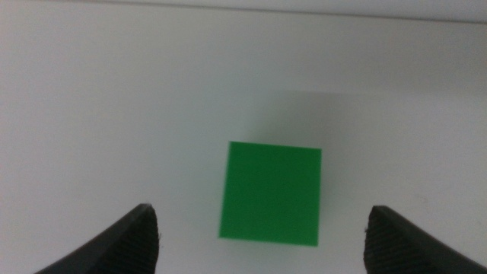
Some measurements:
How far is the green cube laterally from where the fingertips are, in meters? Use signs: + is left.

-0.009

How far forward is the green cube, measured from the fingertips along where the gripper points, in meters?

0.057

